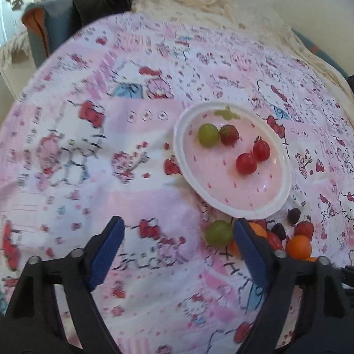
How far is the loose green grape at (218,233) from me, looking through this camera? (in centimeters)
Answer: Maybe 16.7 centimeters.
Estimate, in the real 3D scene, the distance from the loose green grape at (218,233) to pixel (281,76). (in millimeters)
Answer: roughly 556 millimeters
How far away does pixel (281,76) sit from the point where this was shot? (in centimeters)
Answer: That's 40.5 centimeters.
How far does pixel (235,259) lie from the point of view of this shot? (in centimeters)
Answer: Its depth is about 17.6 centimeters.
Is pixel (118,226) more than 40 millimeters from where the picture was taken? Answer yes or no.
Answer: yes
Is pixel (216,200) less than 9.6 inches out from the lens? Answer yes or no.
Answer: yes
